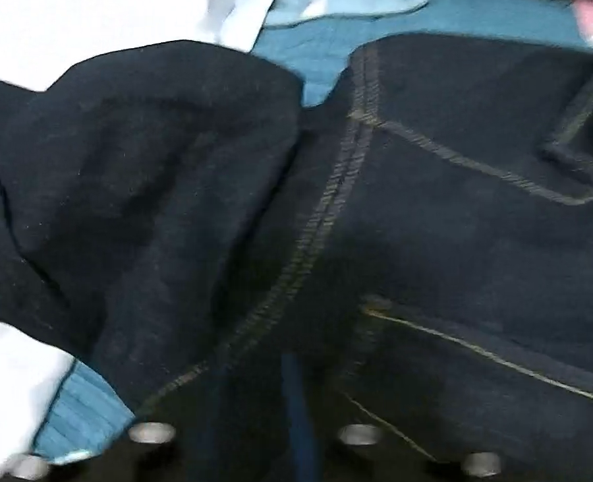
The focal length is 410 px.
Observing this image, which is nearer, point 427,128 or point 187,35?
point 427,128

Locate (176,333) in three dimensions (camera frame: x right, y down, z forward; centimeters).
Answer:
(-5.0, 3.9, 16.3)

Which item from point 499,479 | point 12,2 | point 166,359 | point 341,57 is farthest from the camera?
point 12,2

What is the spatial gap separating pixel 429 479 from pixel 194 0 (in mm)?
318

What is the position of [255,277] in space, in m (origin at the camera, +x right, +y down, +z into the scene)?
(-0.018, 0.015, 0.173)

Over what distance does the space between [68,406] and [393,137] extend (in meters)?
0.239

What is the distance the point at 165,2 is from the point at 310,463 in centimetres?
30.7

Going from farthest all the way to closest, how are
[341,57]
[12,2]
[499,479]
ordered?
[12,2], [341,57], [499,479]

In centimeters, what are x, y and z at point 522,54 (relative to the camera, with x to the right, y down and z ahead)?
(12.6, -10.1, 18.0)

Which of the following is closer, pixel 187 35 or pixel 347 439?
pixel 347 439

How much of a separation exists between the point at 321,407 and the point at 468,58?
0.190 metres

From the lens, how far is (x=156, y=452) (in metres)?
0.070

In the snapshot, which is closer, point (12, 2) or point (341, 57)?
point (341, 57)

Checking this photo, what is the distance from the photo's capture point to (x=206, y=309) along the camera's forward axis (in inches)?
6.58

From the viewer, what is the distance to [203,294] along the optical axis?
0.550 ft

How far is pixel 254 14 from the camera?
0.295m

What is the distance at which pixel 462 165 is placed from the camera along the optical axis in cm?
16.9

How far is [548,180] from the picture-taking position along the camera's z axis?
153 millimetres

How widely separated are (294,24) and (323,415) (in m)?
0.300

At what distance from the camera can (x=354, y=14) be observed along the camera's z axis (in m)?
0.274

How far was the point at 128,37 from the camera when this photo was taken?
0.251 meters

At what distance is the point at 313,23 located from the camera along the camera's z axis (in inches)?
11.36

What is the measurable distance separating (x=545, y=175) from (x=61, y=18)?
0.375 m
